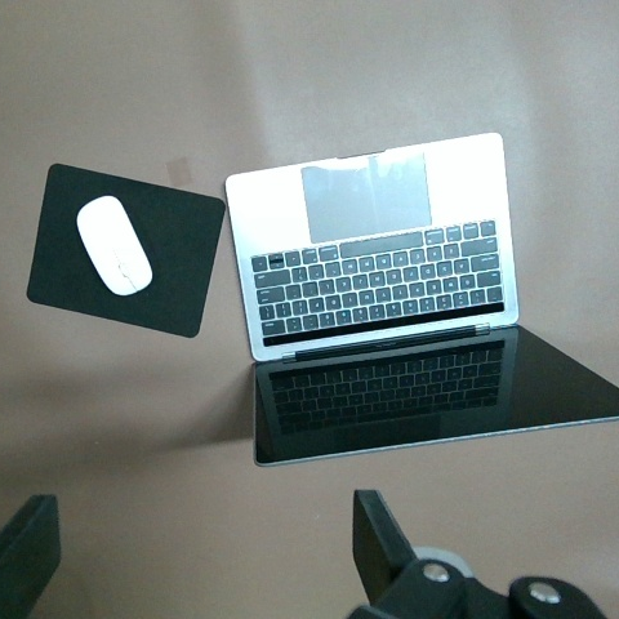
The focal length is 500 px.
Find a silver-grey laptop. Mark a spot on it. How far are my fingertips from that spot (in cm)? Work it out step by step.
Where the fingertips would meet: at (208, 503), depth ≈ 16.4 cm
Silver-grey laptop: at (363, 250), depth ≈ 55.4 cm
Forward = object depth − fingertip depth = 55.4 − 16.4 = 39.0 cm
Right of the fingertips ≈ 14.7 cm
Down from the fingertips ≈ -13.3 cm
Total distance = √(forward² + right² + down²) = √(39.0² + 14.7² + (-13.3)²) = 43.7 cm
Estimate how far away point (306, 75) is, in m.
0.540
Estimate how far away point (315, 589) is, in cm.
60.8
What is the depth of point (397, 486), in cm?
58.9
